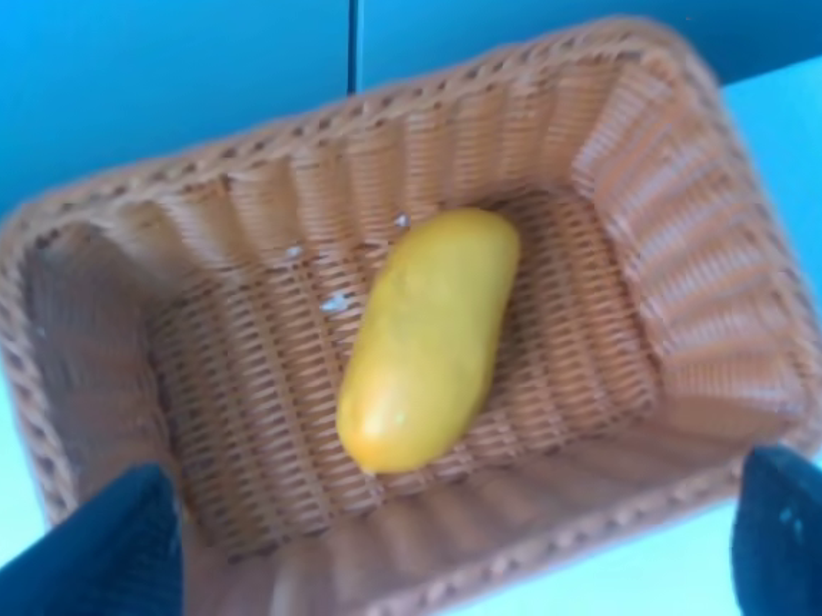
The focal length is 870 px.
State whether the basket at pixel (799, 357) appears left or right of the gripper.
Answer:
right
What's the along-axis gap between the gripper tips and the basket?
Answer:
19.2 centimeters
